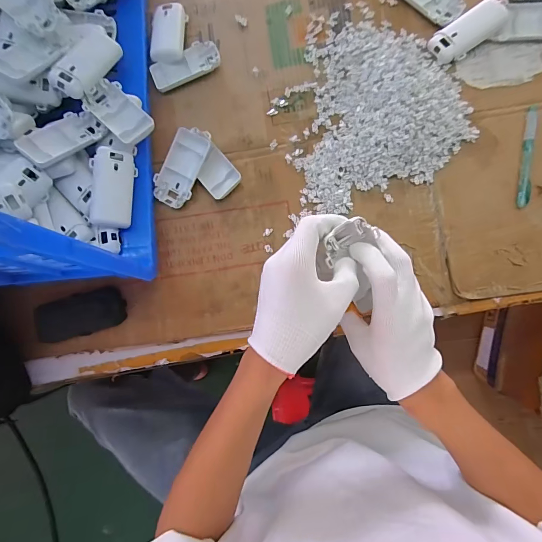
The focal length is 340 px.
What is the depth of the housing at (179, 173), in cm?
43.8
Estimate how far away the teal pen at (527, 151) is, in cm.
41.7
